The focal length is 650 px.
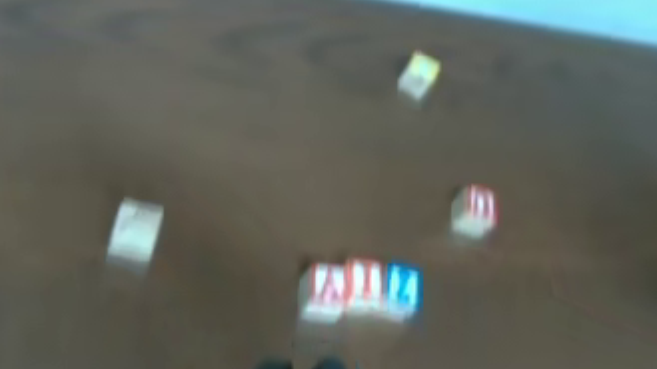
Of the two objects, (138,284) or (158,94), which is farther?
(158,94)

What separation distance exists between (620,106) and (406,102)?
12.27 inches

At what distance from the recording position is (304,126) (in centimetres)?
61.7

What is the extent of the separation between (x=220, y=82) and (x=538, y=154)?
0.35 metres

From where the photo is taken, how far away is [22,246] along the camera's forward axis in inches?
18.04

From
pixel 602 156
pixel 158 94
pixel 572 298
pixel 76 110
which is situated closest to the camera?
pixel 76 110

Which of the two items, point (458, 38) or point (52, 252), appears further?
point (458, 38)

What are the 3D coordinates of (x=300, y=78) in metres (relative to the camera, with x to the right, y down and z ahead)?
(-0.029, -0.107, 0.649)

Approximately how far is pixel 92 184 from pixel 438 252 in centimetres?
30.3

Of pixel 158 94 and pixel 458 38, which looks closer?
pixel 158 94

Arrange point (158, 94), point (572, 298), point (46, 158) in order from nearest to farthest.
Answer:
point (46, 158)
point (158, 94)
point (572, 298)

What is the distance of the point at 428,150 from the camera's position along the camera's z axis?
656mm

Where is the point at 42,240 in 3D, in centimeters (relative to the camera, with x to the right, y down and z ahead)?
(-20.9, 4.1, 46.5)

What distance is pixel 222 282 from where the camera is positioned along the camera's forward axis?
500 millimetres

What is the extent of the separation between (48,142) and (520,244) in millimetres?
435

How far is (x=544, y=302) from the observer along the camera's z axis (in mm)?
603

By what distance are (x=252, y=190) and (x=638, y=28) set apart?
0.66 meters

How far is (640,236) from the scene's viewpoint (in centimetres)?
69.7

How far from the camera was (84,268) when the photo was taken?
46.6cm

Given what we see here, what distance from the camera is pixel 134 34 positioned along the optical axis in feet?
1.98

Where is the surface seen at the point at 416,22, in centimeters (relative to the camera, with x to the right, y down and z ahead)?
(10.3, -19.2, 76.9)

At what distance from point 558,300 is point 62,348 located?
42.7cm

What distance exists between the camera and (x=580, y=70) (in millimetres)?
831
